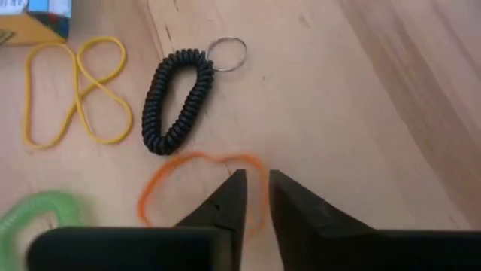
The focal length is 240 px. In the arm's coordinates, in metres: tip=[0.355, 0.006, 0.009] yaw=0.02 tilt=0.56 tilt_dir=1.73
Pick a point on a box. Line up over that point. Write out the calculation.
Box: pixel (34, 19)
Spot straight below the gripper: (261, 179)
Error right in the picture ≈ -0.119 m
Error up in the picture ≈ 0.083 m
Picture right, in the arm's axes = (cos(yaw), sin(yaw)) = (cos(0.02), sin(0.02)) = (1.000, 0.020)
Picture up, in the arm's axes = (-sin(yaw), cos(yaw)) = (-0.020, 1.000)
Move = error right · picture right + error up · picture up = -0.119 · (1.000, 0.020) + 0.083 · (-0.020, 1.000) = (-0.121, 0.081) m
Goal = tip + move = (0.355, 0.006) + (-0.121, 0.081) = (0.234, 0.087) m
Length of the move = √((-0.121)² + 0.081²) = 0.146 m
Lined up already (within 0.02 m)? 0.146 ≥ 0.02, so no
